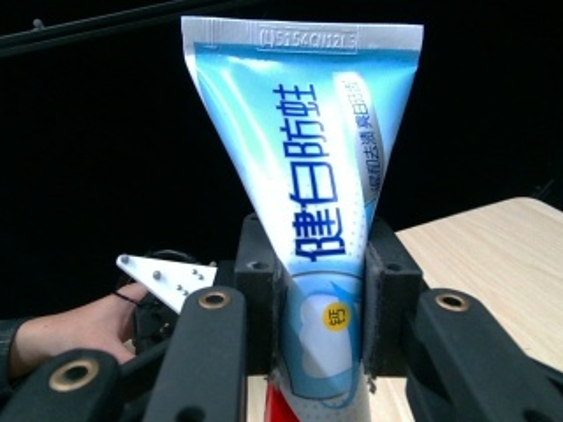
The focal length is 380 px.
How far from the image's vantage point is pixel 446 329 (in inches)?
2.43

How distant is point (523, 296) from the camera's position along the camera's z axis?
0.406 metres

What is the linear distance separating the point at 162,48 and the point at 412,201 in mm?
790

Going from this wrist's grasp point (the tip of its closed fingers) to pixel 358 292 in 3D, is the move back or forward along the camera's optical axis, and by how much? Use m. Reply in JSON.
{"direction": "back", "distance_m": 0.031}

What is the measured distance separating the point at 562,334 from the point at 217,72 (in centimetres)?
41.4

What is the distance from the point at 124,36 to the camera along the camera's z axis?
2.474ft

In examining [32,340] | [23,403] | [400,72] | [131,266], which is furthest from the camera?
[32,340]

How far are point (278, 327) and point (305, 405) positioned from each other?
18 mm

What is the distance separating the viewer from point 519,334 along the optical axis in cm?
36.6

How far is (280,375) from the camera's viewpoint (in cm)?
8.4

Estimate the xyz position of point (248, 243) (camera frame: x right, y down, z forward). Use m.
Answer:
(-0.007, 0.007, 0.084)

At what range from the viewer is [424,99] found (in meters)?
1.002

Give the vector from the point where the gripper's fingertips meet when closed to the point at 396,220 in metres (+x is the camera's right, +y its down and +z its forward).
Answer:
(0.340, 0.023, 1.048)

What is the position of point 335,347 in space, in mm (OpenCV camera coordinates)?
(11, 28, 79)

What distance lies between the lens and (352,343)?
0.081 m

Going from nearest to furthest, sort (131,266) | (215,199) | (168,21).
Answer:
(131,266), (168,21), (215,199)

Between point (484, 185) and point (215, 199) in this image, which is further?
point (484, 185)

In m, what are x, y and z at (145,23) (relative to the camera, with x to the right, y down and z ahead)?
(-0.269, -0.370, 0.745)

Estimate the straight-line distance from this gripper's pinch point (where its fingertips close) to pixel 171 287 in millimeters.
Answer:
218

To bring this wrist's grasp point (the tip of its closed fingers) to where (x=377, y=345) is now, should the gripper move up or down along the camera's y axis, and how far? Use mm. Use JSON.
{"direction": "down", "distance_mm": 21}

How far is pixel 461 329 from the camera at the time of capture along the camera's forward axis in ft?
0.203

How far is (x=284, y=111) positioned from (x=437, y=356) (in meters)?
0.058

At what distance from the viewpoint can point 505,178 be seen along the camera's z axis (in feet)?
3.931

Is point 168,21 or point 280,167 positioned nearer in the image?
point 280,167

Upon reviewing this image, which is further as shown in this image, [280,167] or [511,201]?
[511,201]

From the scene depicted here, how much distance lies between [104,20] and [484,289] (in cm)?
78.7

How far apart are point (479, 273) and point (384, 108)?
0.421 m
